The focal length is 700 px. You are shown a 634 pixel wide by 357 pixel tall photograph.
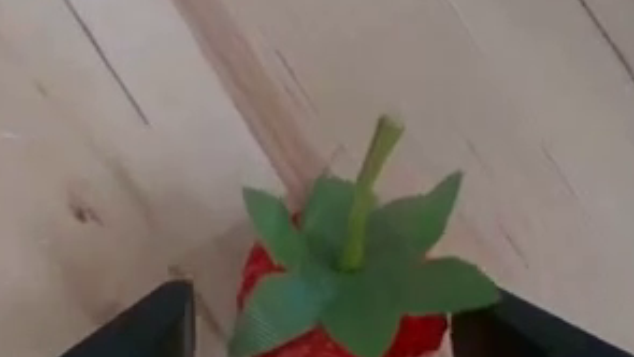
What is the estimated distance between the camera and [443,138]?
0.126 metres

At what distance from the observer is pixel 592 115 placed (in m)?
0.125

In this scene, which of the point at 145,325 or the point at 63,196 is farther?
the point at 63,196

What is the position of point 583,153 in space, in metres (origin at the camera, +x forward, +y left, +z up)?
(0.126, -0.046, 0.004)

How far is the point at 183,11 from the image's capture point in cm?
12.5

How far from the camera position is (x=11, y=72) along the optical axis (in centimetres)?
12.6

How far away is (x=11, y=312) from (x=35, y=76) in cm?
4.6

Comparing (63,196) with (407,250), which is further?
(63,196)

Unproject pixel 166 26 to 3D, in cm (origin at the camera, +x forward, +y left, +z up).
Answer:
(12.5, 2.8, 2.8)

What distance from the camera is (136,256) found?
129 mm

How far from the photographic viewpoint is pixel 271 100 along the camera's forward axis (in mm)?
126

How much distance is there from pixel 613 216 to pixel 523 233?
0.052 feet

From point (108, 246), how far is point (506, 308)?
0.240 feet

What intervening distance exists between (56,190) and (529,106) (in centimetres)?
8.7

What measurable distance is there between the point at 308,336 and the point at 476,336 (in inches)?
0.91

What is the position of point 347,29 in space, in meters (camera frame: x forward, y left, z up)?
(0.125, -0.005, 0.026)

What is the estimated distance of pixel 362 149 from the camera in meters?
0.126

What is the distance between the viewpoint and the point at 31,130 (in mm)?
127

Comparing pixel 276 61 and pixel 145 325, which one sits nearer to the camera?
pixel 145 325

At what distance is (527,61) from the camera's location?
0.125 meters

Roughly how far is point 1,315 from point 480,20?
0.105 meters
